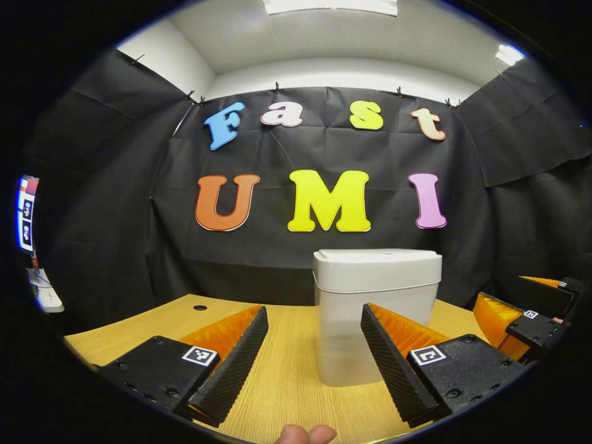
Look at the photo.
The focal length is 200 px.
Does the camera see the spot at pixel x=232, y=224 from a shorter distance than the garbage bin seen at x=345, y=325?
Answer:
No.
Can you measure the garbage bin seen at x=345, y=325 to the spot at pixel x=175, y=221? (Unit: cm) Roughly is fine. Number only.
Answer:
86
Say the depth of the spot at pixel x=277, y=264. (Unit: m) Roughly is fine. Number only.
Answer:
0.75
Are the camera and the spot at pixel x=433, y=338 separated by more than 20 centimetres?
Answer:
No.
